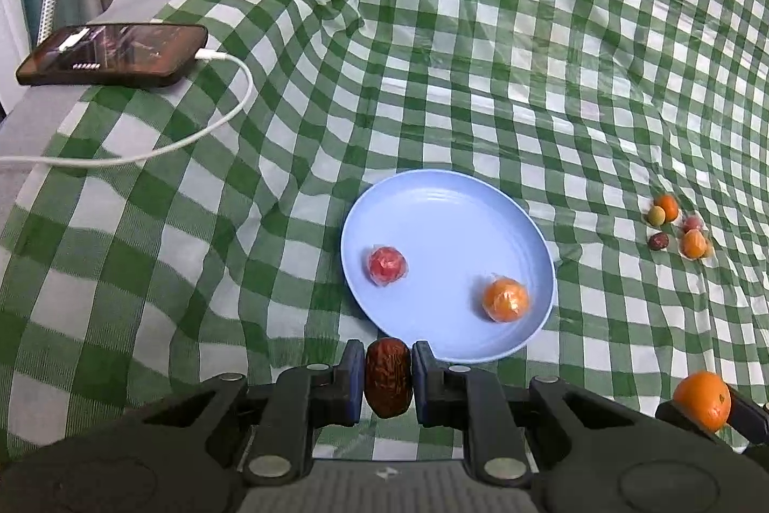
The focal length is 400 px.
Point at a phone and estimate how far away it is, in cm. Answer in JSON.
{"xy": [114, 55], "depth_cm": 21.4}
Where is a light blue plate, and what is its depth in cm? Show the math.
Location: (445, 216)
Edges: (347, 216), (549, 312)
Size in the image = sqrt((549 - 347)**2 + (312 - 216)**2) = 224 px
Physical size ~ 19.7 cm
Distance = focal length * physical size / size in the image = 400 * 19.7 / 224 = 35.2 cm
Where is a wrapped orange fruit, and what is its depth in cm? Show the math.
Location: (505, 299)
Edges: (488, 316), (522, 285)
Size in the image = sqrt((522 - 488)**2 + (316 - 285)**2) = 46 px
Physical size ~ 4.0 cm
Distance = focal length * physical size / size in the image = 400 * 4.0 / 46 = 34.8 cm
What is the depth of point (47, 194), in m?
0.161
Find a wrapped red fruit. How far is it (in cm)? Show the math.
Location: (387, 266)
Edges: (367, 274), (402, 254)
Size in the image = sqrt((402 - 367)**2 + (274 - 254)**2) = 40 px
Physical size ~ 3.3 cm
Distance = focal length * physical size / size in the image = 400 * 3.3 / 40 = 33.0 cm
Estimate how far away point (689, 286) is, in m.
0.402
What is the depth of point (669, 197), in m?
0.443
